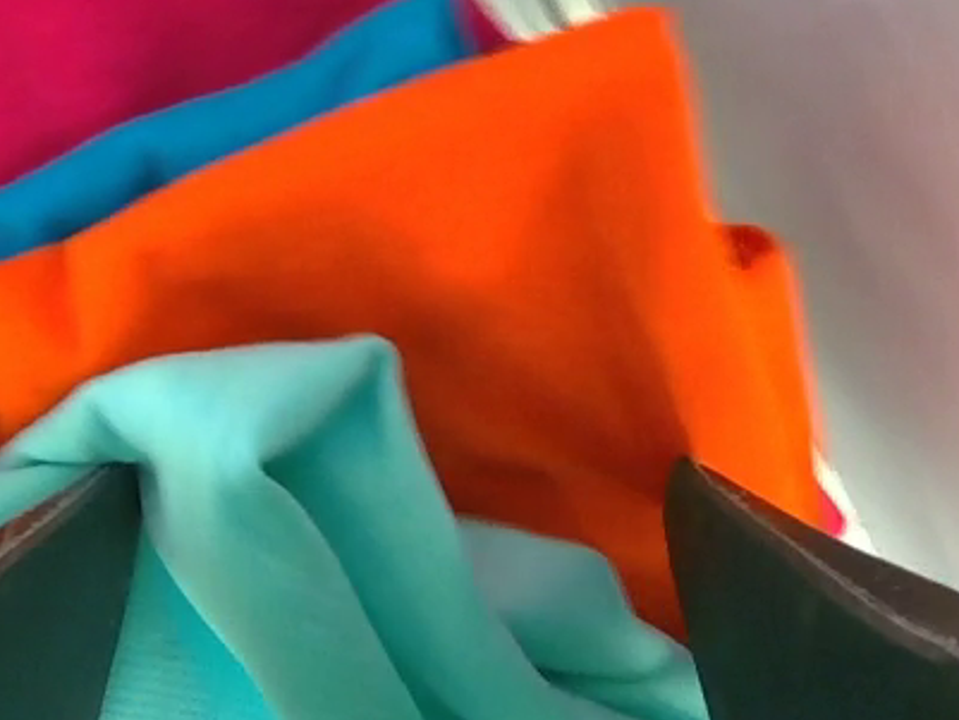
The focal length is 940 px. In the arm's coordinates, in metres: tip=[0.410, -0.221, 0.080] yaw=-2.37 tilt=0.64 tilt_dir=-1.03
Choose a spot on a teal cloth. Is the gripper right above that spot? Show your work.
Teal cloth: at (393, 714)
Going straight down, the gripper lands at: (399, 489)
Offset right in the image ≈ -0.005 m
Offset up in the image ≈ -0.025 m
Image right, in the arm's axes = (cos(yaw), sin(yaw)) = (cos(-2.37), sin(-2.37)) = (-0.717, -0.697)
Image up, in the arm's axes = (-sin(yaw), cos(yaw)) = (0.697, -0.717)
Move = offset right * image right + offset up * image up = -0.005 * (-0.717, -0.697) + (-0.025) * (0.697, -0.717) = (-0.014, 0.021) m
Target = tip + move = (0.410, -0.221) + (-0.014, 0.021) = (0.396, -0.200) m
Distance to move = sqrt((-0.014)^2 + 0.021^2) = 0.025 m
Lined up (within 0.02 m)? 0.025 >= 0.02, so no
